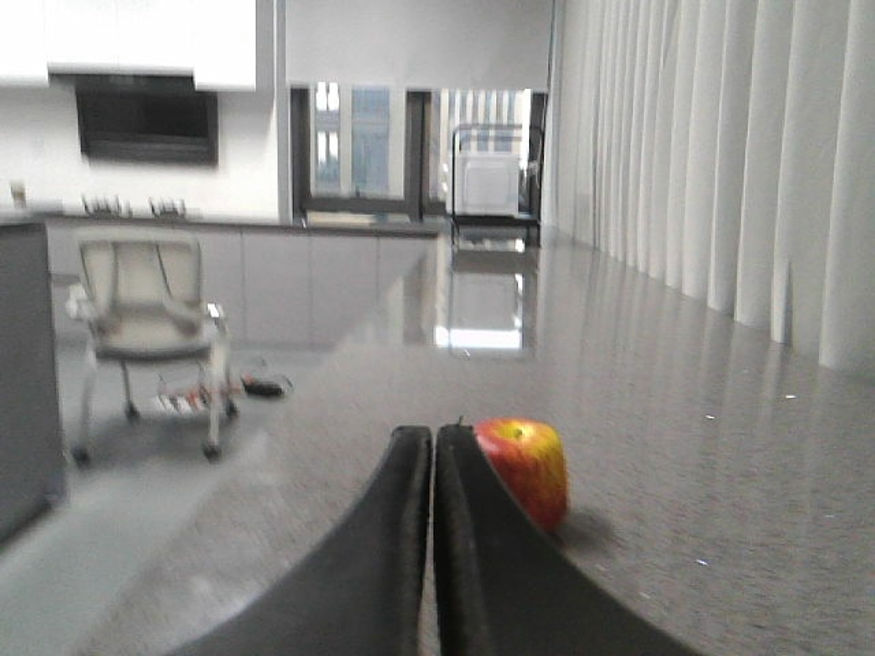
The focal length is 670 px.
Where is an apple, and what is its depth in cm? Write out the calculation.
Pixel: (524, 451)
Edge pixels: (503, 417), (566, 511)
Size in the image = sqrt((566 - 503)**2 + (511 - 417)**2) = 113 px
Actual size ~ 7.2 cm
Distance from the camera = focal length * actual size / size in the image = 670 * 7.2 / 113 = 42.7 cm
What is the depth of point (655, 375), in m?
0.828
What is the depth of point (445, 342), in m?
0.988
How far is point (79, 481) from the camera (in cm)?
245.9
